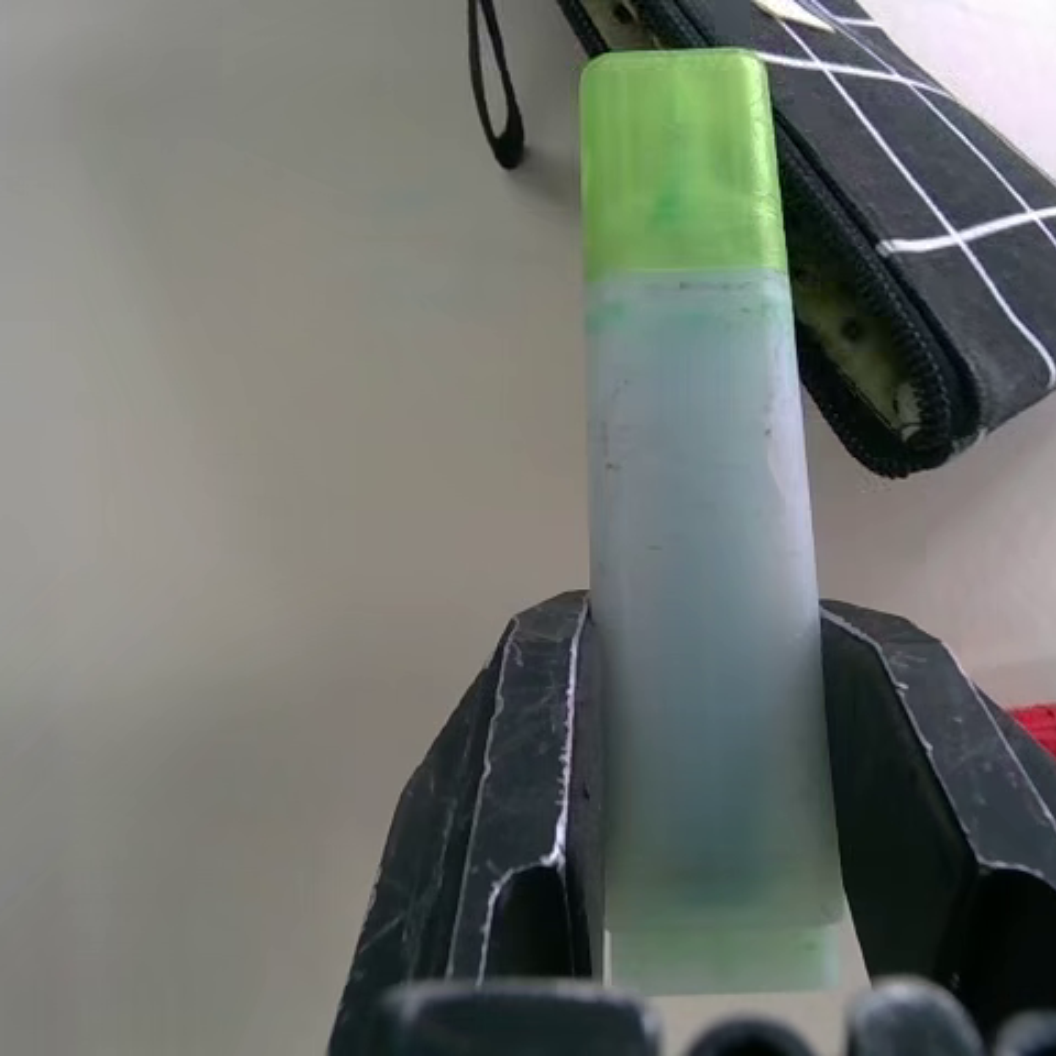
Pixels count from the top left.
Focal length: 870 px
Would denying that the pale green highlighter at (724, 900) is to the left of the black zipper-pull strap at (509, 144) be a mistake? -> no
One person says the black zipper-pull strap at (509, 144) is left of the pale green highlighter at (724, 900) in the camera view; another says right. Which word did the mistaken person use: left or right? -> right
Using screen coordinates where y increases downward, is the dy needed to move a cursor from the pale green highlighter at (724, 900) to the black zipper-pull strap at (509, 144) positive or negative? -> negative
